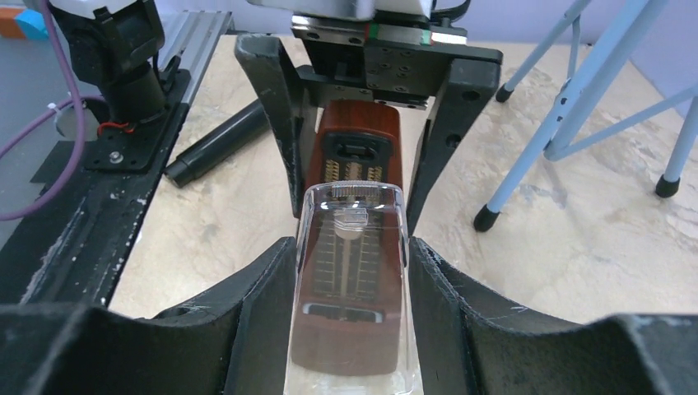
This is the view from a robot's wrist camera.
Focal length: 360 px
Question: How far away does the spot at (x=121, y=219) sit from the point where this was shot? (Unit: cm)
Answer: 36.1 cm.

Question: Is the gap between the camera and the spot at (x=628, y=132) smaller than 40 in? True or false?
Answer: True.

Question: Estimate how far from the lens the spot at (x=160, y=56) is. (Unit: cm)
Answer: 54.5 cm.

